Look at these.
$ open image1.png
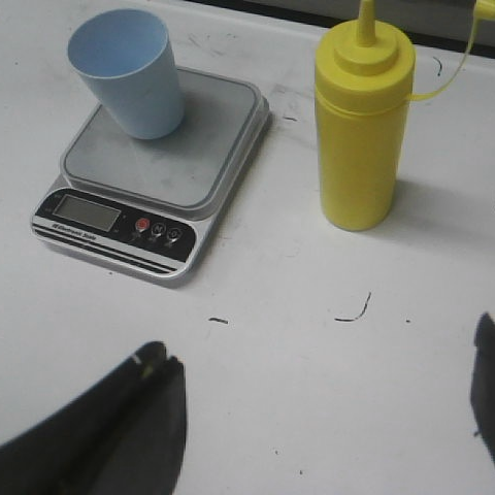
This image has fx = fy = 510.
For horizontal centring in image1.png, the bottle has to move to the left.
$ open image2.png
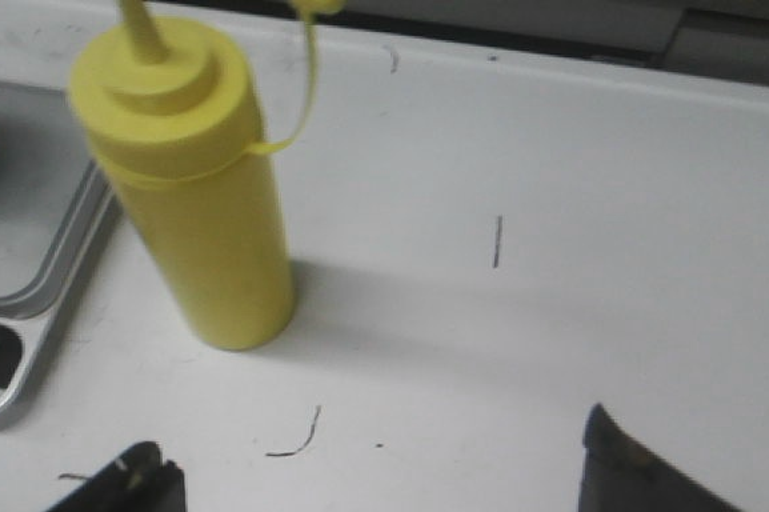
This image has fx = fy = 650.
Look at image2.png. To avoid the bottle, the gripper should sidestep right.
